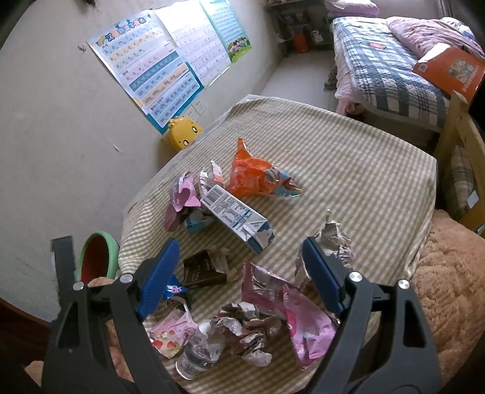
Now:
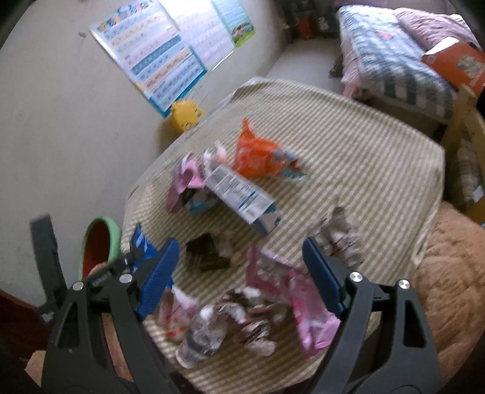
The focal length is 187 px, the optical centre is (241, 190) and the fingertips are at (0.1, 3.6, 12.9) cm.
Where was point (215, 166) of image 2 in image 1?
[211, 185]
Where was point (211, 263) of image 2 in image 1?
[208, 279]
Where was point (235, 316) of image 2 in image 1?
[232, 329]
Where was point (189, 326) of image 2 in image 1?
[188, 340]
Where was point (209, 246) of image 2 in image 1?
[206, 263]
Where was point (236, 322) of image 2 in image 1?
[234, 334]
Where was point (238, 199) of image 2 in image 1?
[233, 217]
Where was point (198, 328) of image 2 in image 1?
[197, 342]
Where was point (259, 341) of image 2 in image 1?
[256, 353]
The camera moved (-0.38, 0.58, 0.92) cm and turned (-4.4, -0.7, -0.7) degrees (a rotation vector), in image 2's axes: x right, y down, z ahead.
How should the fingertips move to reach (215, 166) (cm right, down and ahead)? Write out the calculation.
Same point in image 1: (211, 185)
Lens distortion: small
With the camera's turn undone = (211, 185) rotated by (4.4, 0.7, 0.7) degrees = (213, 170)
Disparity in y = 170 - 166 = 4 px, too small to triangulate
Depth ≈ 29.8 cm
Right of the camera = (x - centre x) · depth / focal length = (215 - 241) · 29.8 / 187 = -4.1 cm
Down from the camera = (y - centre y) · depth / focal length = (166 - 190) · 29.8 / 187 = -3.8 cm
From the fingertips = (right, down, depth) - fingertips = (-4.1, -3.8, 29.8) - (0.1, 3.6, 12.9) = (-4.2, -7.4, 16.9) cm
Between the fingers? no
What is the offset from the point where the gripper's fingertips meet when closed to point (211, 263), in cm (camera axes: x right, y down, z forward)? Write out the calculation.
Same point in image 1: (208, 279)
Lens distortion: small
With the camera's turn undone = (208, 279) rotated by (4.4, 0.7, 0.7) degrees = (210, 261)
Disparity in y = 261 - 263 = -2 px, too small to triangulate
Depth ≈ 23.7 cm
Right of the camera ≈ -4.1 cm
Down from the camera ≈ 9.8 cm
From the fingertips = (right, down, depth) - fingertips = (-4.1, 9.8, 23.7) - (0.1, 3.6, 12.9) = (-4.2, 6.2, 10.8) cm
Between the fingers? no
